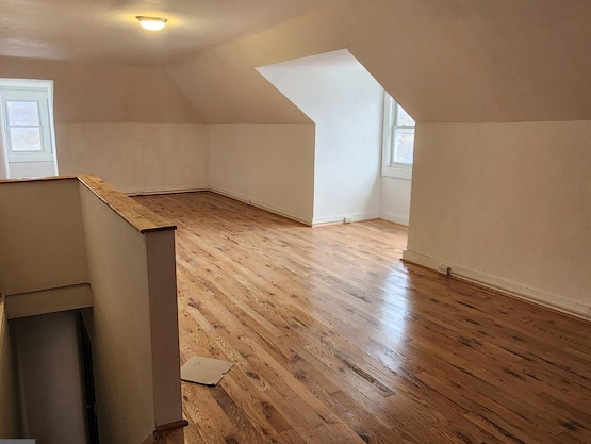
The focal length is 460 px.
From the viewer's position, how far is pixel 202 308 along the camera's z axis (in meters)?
3.38

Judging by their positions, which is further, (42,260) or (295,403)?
(42,260)

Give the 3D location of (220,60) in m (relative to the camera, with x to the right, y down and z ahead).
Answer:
(-0.91, -1.98, 5.62)

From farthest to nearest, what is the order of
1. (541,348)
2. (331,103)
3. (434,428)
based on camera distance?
(331,103) → (541,348) → (434,428)

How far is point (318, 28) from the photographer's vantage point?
381 centimetres

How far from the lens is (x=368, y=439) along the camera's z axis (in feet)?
6.57

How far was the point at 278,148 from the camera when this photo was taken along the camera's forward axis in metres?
6.63

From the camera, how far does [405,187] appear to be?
6.10 meters

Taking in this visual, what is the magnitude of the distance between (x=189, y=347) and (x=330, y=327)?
0.92 metres

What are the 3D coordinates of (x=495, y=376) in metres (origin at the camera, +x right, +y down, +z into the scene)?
(1.07, 0.82, 2.49)

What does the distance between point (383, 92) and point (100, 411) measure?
16.1ft

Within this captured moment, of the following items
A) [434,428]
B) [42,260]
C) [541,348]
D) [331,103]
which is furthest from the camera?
[331,103]

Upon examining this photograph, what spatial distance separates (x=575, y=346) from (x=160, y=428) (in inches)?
95.3

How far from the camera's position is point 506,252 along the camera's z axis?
3.66m

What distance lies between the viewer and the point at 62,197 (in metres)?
3.98

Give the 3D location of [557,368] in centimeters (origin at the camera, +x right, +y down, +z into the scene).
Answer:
(144, 81, 258)

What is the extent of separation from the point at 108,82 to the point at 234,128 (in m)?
2.08

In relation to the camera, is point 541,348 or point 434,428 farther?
point 541,348

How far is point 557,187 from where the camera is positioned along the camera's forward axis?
3.28m

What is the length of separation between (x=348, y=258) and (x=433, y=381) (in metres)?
2.29

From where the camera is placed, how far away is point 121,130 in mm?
8133

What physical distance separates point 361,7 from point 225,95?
12.6ft

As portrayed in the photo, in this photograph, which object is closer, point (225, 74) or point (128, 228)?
point (128, 228)
